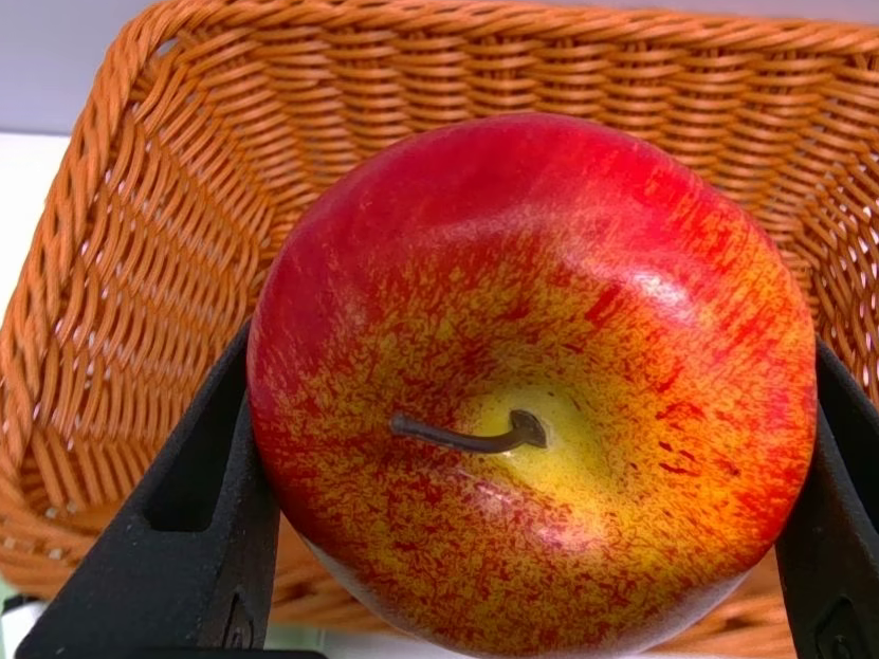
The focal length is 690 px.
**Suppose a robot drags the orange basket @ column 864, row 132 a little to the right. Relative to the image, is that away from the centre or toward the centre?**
Away from the centre.

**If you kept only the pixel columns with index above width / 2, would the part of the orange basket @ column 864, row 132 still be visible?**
Yes.

